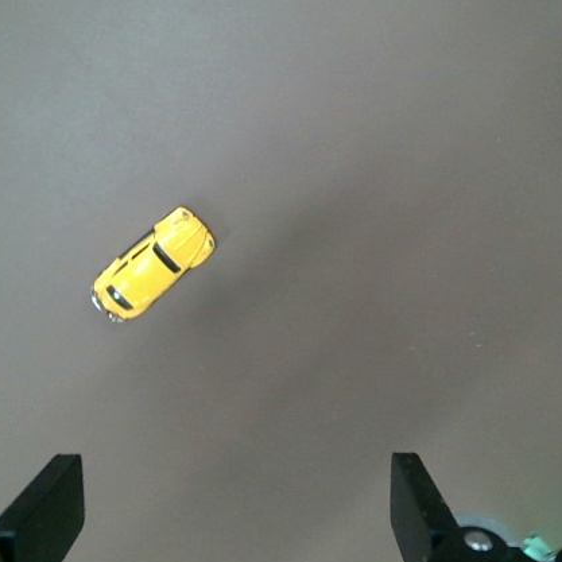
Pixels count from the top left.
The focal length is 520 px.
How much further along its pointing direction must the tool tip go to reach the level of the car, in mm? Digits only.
257
